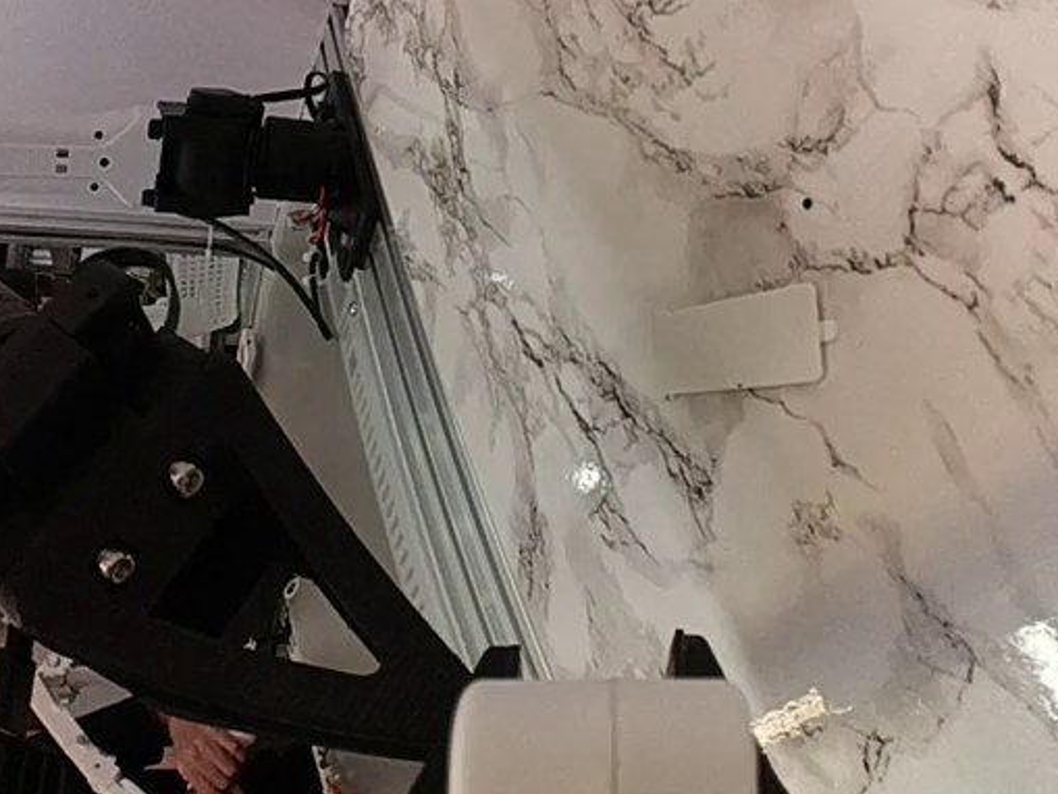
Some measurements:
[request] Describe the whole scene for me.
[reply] A wrist camera looks down at a shiny marbled work surface with one flat, pale piece lying on it. A metal rail runs along the left edge of the surface, with a black device mounted on it and a large black bracket nearby. Part of the gripper shows at the bottom, and someone's hand is visible in the lower left corner.
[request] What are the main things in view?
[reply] Marbled surface, flat pale piece, metal rail, black camera-like device, black bracket, gripper, hand
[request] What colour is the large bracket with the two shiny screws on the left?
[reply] The bracket is black.
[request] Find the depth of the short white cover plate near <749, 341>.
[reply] 18.4 cm
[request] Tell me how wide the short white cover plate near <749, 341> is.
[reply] 2.5 cm
